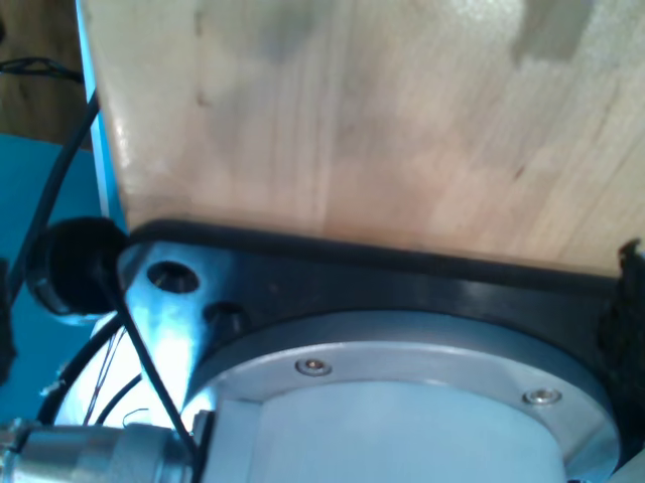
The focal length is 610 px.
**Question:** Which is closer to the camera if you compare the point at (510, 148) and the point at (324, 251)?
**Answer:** the point at (510, 148)

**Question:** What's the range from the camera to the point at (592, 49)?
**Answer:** 97 mm

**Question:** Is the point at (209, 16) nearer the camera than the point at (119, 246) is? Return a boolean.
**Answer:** true

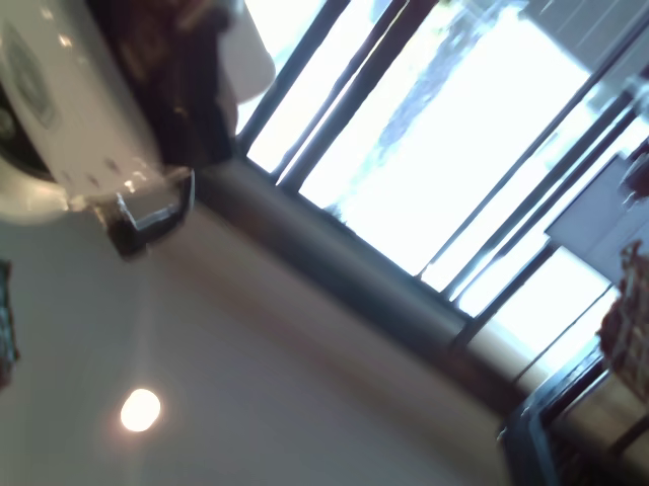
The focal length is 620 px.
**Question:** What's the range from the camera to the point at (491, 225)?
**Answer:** 2955 mm

